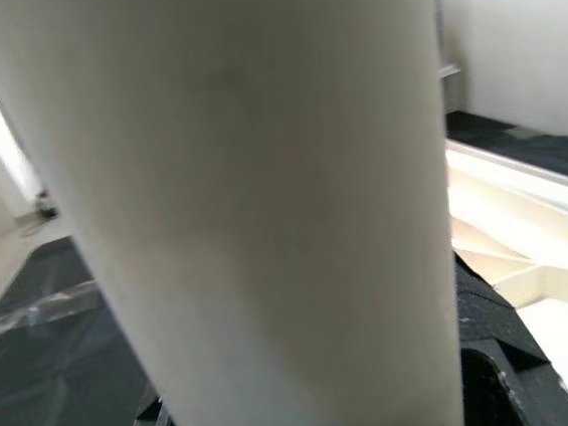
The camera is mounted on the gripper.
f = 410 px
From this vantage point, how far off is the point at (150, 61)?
It's about 41 mm away.
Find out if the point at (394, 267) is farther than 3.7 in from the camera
No
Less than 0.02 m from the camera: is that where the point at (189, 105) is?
No
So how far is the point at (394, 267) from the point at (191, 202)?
Roughly 28 mm in a straight line.
